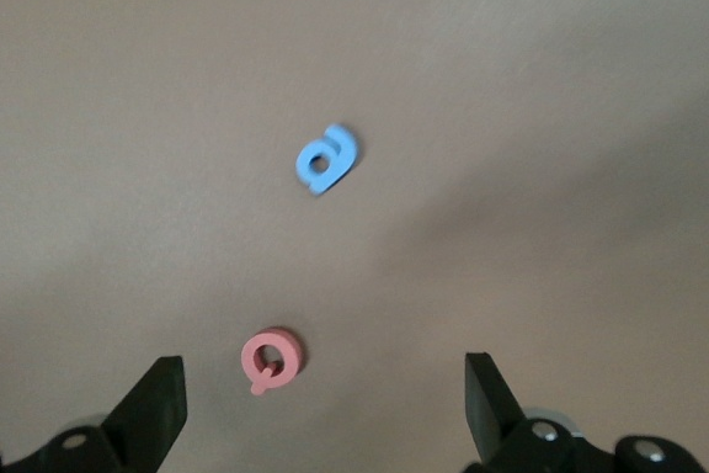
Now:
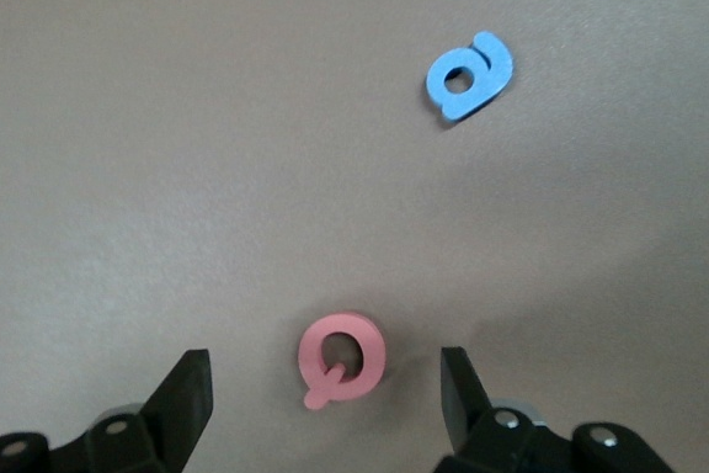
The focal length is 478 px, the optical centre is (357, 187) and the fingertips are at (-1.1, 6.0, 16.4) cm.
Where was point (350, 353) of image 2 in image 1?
[274, 357]
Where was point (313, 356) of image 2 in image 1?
[251, 361]
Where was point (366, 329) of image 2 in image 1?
[284, 340]
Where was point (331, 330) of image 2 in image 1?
[261, 343]
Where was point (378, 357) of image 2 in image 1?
[294, 358]
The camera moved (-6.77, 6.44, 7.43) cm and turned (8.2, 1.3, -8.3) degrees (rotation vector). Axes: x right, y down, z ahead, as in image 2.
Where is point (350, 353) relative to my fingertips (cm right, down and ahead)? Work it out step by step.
Same point in image 1: (274, 357)
Lens distortion: small
With the camera's turn undone = (274, 357) rotated by (-8.2, -1.3, 8.3) degrees = (227, 424)
Shift in x = 227 - 350 = -123 px
Pixels from centre = 227 - 357 = -130 px
Depth = (focal length * move right - pixels from centre * move ahead) / shift = (478 * (-6.77) - (-130) * 7.43) / (-123) = (-3236.06 - (-965.9)) / (-123) = -2270.16 / (-123) = 18.5 cm
Right of the camera = (x - centre x) * depth / focal length = (350 - 357) * 18.5 / 478 = -0.3 cm
Down from the camera = (y - centre y) * depth / focal length = (353 - 187) * 18.5 / 478 = 6.4 cm
From the fingertips = (right, down, depth) - fingertips = (-0.3, 6.4, 18.5) - (-1.1, 6.0, 16.4) = (0.8, 0.4, 2.1) cm
Between the fingers? no
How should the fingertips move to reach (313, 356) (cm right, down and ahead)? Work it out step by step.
Same point in image 1: (251, 361)
Lens distortion: small
With the camera's turn undone = (251, 361) rotated by (-8.2, -1.3, 8.3) degrees = (201, 425)
Shift in x = 201 - 313 = -112 px
Pixels from centre = 201 - 357 = -156 px
Depth = (focal length * move right - pixels from centre * move ahead) / shift = (478 * (-6.77) - (-156) * 7.43) / (-112) = (-3236.06 - (-1159.08)) / (-112) = -2076.98 / (-112) = 18.5 cm
Right of the camera = (x - centre x) * depth / focal length = (313 - 357) * 18.5 / 478 = -1.7 cm
Down from the camera = (y - centre y) * depth / focal length = (356 - 187) * 18.5 / 478 = 6.5 cm
From the fingertips = (right, down, depth) - fingertips = (-1.7, 6.5, 18.5) - (-1.1, 6.0, 16.4) = (-0.6, 0.5, 2.1) cm
Between the fingers? no
